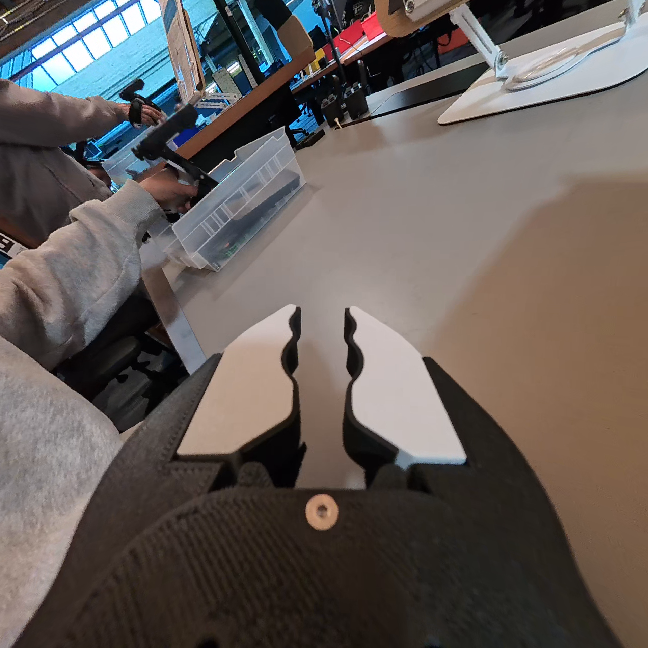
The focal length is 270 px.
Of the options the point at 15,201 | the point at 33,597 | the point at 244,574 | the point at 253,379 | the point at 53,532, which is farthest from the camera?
the point at 15,201

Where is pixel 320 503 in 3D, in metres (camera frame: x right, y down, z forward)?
(-0.001, 0.035, 0.053)

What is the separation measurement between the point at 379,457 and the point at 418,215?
29.0 centimetres

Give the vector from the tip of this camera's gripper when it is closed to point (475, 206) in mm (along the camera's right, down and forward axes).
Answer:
(146, -106, 117)

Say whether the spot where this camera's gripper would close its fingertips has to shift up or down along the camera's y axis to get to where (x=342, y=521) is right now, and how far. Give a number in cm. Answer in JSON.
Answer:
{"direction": "down", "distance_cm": 4.3}

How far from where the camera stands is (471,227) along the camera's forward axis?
0.25 metres

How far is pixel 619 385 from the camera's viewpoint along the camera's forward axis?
0.13m

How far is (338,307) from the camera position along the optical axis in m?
0.27

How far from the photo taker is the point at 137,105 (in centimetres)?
93.5

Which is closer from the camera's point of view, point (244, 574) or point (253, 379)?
point (244, 574)

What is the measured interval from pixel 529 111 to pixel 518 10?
2979 millimetres

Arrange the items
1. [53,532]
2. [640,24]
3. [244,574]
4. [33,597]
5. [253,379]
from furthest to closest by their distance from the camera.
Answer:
[640,24] → [53,532] → [33,597] → [253,379] → [244,574]

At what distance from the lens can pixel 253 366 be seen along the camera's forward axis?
90 mm

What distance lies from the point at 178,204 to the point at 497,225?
538 mm

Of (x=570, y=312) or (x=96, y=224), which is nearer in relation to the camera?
(x=570, y=312)

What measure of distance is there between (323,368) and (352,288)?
3.63 inches

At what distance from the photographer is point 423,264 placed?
248 mm

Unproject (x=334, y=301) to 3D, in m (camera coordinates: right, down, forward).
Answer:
(0.011, -0.023, 0.278)

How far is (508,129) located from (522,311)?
10.76 inches

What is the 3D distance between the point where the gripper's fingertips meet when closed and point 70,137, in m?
1.25

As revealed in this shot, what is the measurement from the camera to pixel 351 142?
1.925 feet

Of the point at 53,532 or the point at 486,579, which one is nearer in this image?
the point at 486,579

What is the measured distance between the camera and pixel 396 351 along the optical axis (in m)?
0.10

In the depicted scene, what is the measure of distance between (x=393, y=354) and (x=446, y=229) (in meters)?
0.21

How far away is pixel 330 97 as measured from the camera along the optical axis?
0.74 m

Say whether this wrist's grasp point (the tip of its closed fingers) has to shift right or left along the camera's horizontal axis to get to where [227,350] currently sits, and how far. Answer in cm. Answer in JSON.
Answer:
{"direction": "left", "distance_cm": 3.4}

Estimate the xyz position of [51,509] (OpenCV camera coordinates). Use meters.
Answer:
(-0.205, 0.140, 0.205)
